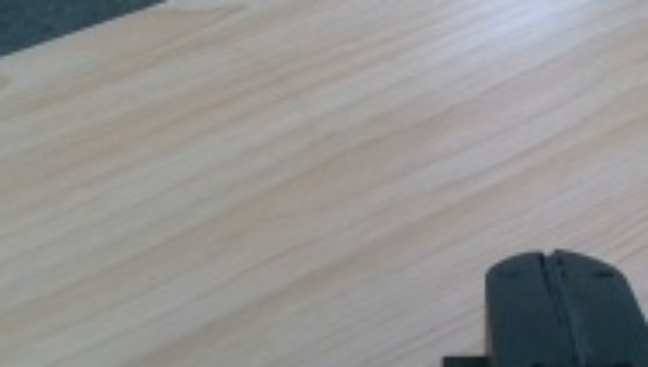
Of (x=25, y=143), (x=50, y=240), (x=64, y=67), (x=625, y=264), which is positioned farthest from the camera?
(x=64, y=67)

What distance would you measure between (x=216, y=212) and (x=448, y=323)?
0.268 feet

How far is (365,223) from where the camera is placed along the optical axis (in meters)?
0.237

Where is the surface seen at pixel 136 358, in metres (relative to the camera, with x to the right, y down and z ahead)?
(-0.051, 0.049, 0.218)

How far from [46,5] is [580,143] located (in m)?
1.140

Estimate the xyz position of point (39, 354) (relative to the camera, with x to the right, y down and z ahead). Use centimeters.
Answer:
(-7.7, 4.8, 22.2)

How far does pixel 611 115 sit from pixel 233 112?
13.0 cm

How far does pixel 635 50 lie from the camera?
0.271m

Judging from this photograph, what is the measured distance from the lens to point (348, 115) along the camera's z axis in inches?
10.40

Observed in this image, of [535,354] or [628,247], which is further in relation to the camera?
[628,247]

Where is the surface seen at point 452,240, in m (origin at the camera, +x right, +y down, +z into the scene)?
(0.040, 0.017, 0.229)

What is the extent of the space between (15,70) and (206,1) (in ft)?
0.231

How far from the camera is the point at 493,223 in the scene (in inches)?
9.11

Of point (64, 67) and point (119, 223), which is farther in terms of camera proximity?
point (64, 67)

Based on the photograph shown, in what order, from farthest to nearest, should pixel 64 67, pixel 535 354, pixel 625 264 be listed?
pixel 64 67 → pixel 625 264 → pixel 535 354

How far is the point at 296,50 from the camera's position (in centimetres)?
28.6

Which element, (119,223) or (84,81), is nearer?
(119,223)

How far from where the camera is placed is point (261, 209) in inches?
9.62

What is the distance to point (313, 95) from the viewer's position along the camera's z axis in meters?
0.272

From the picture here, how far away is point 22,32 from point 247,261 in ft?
3.574

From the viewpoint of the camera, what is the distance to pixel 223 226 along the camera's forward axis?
24.2cm

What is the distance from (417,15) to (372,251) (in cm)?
10.6

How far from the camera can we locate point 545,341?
0.088 meters
